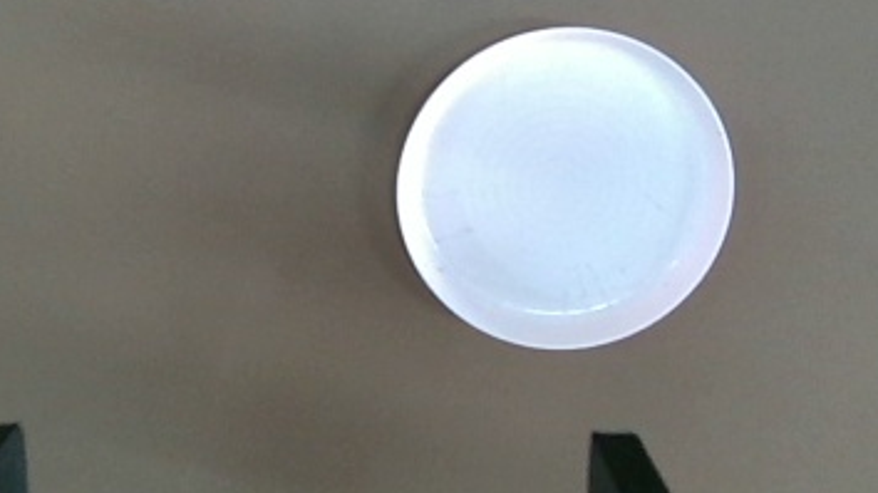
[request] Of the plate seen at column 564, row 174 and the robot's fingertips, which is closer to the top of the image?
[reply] the plate seen at column 564, row 174
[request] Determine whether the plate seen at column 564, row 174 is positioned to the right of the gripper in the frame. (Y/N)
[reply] Y
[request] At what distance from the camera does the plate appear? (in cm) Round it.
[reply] 54 centimetres
